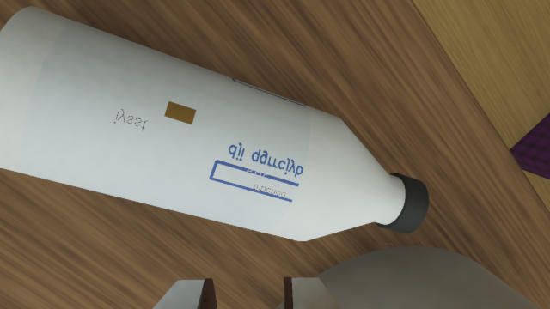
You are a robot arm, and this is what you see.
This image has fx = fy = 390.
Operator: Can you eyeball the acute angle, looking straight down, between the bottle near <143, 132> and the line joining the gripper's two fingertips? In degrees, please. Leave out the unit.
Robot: 22
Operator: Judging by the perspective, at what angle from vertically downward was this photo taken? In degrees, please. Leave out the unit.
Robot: 20
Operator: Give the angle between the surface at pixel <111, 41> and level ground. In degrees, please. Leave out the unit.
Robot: 72
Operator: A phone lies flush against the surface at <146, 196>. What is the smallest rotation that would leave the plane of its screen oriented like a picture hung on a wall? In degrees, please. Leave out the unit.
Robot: 45
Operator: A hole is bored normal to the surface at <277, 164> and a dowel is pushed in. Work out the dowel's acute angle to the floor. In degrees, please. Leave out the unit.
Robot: 76
